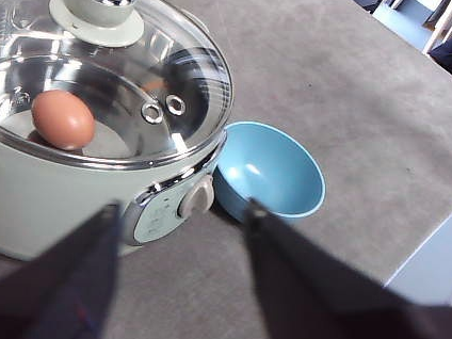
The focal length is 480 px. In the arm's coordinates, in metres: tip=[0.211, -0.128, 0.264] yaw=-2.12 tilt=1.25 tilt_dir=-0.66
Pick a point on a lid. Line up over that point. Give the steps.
Lid: pixel (9, 31)
Going straight down, the gripper lands: below the image
Offset right in the image: about -0.108 m
Offset up in the image: about 0.281 m
Image right, in the arm's axes = (cos(yaw), sin(yaw)) = (cos(-2.12), sin(-2.12)) = (-0.522, -0.853)
Image up, in the arm's axes = (-sin(yaw), cos(yaw)) = (0.853, -0.522)
Move = offset right * image right + offset up * image up = -0.108 * (-0.522, -0.853) + 0.281 * (0.853, -0.522) = (0.296, -0.055) m
New position = tip + move = (0.211, -0.128) + (0.296, -0.055) = (0.507, -0.183) m
Distance to move = sqrt(0.296^2 + (-0.055)^2) = 0.301 m
Already lined up (within 0.02 m)? 0.301 >= 0.02, so no
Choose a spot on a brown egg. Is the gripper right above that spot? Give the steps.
Brown egg: pixel (65, 122)
Going straight down, the gripper lands: below the image
Offset right in the image: about -0.045 m
Offset up in the image: about 0.217 m
Image right, in the arm's axes = (cos(yaw), sin(yaw)) = (cos(-2.12), sin(-2.12)) = (-0.522, -0.853)
Image up, in the arm's axes = (-sin(yaw), cos(yaw)) = (0.853, -0.522)
Move = offset right * image right + offset up * image up = -0.045 * (-0.522, -0.853) + 0.217 * (0.853, -0.522) = (0.209, -0.075) m
New position = tip + move = (0.211, -0.128) + (0.209, -0.075) = (0.420, -0.203) m
Distance to move = sqrt(0.209^2 + (-0.075)^2) = 0.222 m
Lined up (within 0.02 m)? 0.222 >= 0.02, so no
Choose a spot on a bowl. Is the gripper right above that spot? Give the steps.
Bowl: pixel (264, 166)
Going straight down, the gripper lands: below the image
Offset right in the image: about 0.167 m
Offset up in the image: about 0.277 m
Image right, in the arm's axes = (cos(yaw), sin(yaw)) = (cos(-2.12), sin(-2.12)) = (-0.522, -0.853)
Image up, in the arm's axes = (-sin(yaw), cos(yaw)) = (0.853, -0.522)
Move = offset right * image right + offset up * image up = 0.167 * (-0.522, -0.853) + 0.277 * (0.853, -0.522) = (0.149, -0.287) m
New position = tip + move = (0.211, -0.128) + (0.149, -0.287) = (0.360, -0.415) m
Distance to move = sqrt(0.149^2 + (-0.287)^2) = 0.323 m
Lined up (within 0.02 m)? 0.323 >= 0.02, so no
